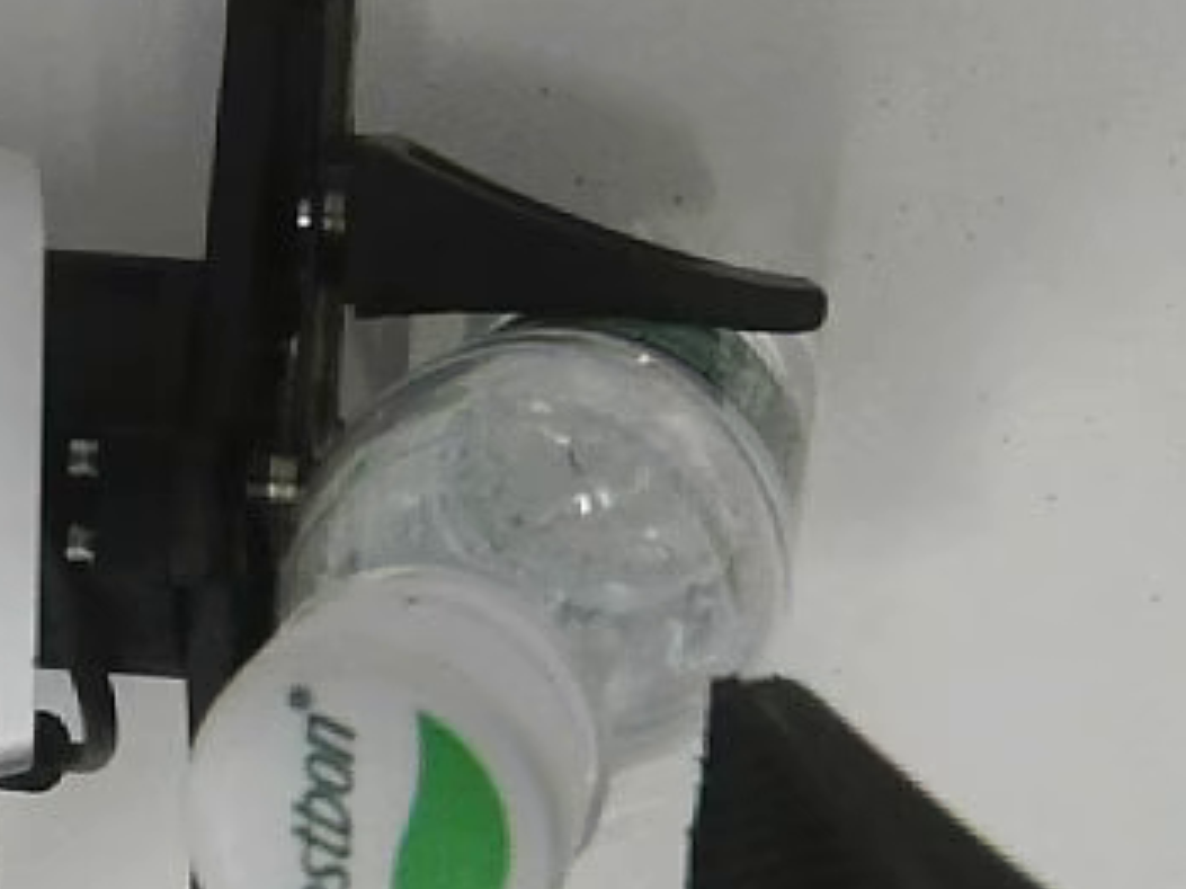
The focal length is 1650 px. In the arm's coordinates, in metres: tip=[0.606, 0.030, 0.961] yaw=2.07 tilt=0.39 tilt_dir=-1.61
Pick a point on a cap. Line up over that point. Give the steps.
Cap: at (407, 792)
Spot straight below the gripper: (424, 703)
Gap right in the picture ~ -0.001 m
Gap up in the picture ~ -0.008 m
Picture right, in the arm's axes = (cos(yaw), sin(yaw)) = (cos(2.07), sin(2.07)) = (-0.479, 0.878)
Picture up, in the arm's axes = (-sin(yaw), cos(yaw)) = (-0.878, -0.479)
Move = gap right * picture right + gap up * picture up = -0.001 * (-0.479, 0.878) + (-0.008) * (-0.878, -0.479) = (0.008, 0.003) m
New position = tip + move = (0.606, 0.030) + (0.008, 0.003) = (0.614, 0.033) m
Length of the move = sqrt(0.008**2 + 0.003**2) = 0.009 m
Already lined up (within 0.02 m)? 0.009 < 0.02, so yes
